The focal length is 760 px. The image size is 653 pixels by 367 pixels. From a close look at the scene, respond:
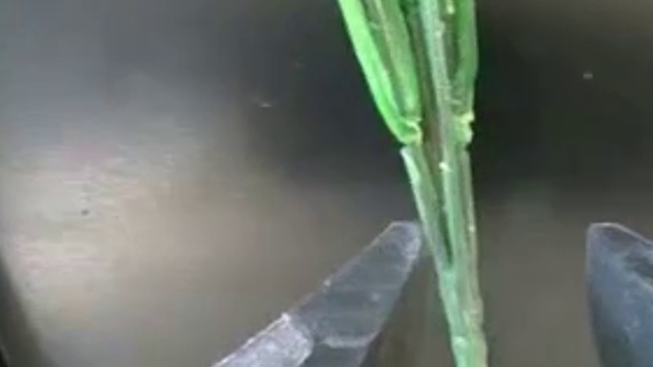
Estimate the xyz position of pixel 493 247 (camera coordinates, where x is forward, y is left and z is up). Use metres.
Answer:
(0.126, -0.028, -0.011)

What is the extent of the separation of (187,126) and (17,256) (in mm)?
40

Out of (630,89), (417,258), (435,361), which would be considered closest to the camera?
(417,258)

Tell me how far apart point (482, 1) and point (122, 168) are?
0.066 metres

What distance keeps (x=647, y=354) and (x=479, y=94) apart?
0.051 meters

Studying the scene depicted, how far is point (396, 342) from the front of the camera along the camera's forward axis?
0.080 metres

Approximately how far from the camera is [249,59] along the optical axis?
122 mm

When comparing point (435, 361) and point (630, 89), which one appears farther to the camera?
point (435, 361)

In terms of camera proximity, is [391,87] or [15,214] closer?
[391,87]

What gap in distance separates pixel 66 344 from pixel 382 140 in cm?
6.9

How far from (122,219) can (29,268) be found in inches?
0.78

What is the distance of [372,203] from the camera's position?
0.127 meters

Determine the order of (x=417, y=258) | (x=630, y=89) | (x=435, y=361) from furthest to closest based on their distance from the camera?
(x=435, y=361), (x=630, y=89), (x=417, y=258)

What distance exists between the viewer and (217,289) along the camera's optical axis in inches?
5.39

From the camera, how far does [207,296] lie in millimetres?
138

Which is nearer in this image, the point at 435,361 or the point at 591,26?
the point at 591,26

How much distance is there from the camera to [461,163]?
0.110m

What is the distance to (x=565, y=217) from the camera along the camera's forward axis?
0.122m

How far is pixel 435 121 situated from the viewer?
0.106 metres

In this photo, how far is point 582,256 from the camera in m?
0.124

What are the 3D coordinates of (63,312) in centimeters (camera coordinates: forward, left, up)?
(14.3, 4.5, -2.2)

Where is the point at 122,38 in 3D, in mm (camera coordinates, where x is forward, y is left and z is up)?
(125, 32, 23)
